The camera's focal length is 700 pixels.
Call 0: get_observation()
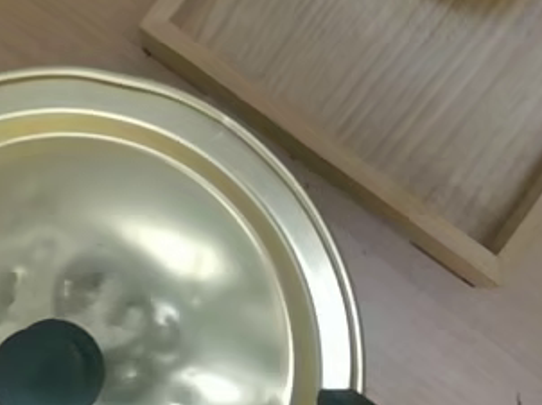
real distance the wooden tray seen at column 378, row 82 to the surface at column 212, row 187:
4.0 inches
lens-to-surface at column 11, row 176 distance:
7.8 inches
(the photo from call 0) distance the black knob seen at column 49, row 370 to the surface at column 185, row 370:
1.7 inches
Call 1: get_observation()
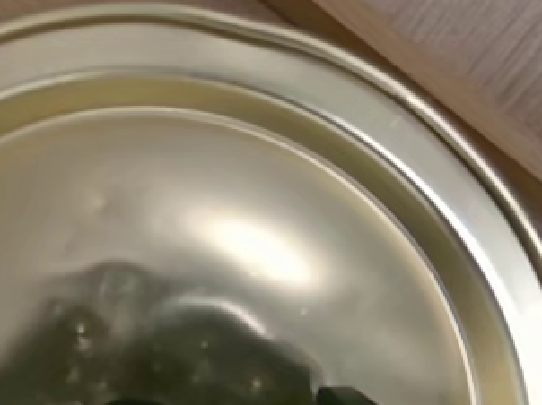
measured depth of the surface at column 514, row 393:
5.4 inches
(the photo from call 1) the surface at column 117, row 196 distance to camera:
5.1 inches
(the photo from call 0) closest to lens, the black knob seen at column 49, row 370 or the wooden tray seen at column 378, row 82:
the black knob
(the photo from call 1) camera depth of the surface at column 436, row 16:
7.9 inches
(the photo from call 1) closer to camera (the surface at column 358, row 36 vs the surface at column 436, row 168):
the surface at column 436, row 168
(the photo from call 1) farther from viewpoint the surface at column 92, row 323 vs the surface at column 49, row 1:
the surface at column 49, row 1
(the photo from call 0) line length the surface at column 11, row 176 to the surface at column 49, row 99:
1.0 inches
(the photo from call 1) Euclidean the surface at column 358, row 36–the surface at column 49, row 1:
3.5 inches
